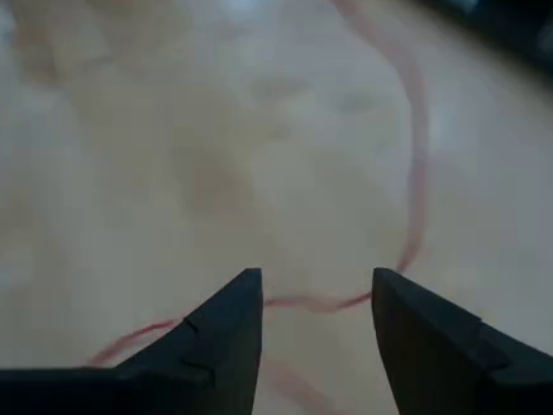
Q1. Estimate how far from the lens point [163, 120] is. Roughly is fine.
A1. 12 in

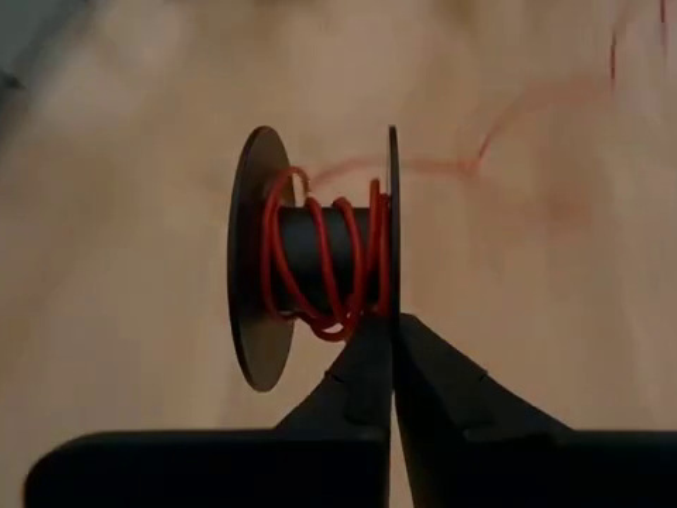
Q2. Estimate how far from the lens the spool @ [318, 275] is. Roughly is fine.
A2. 4 in

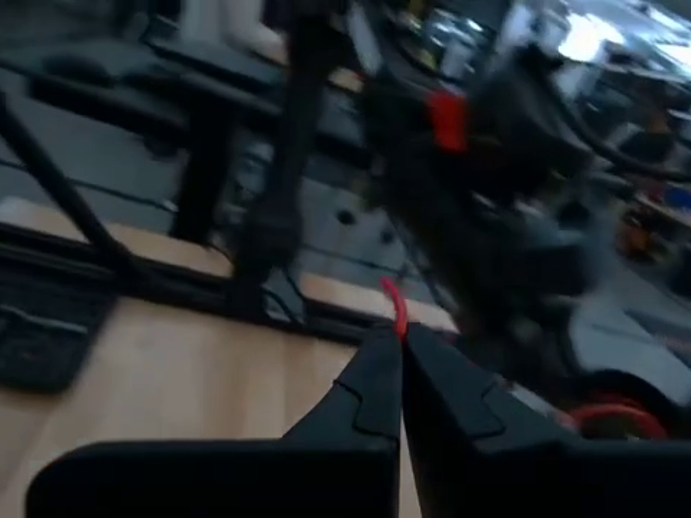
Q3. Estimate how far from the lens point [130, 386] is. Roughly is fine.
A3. 19 in

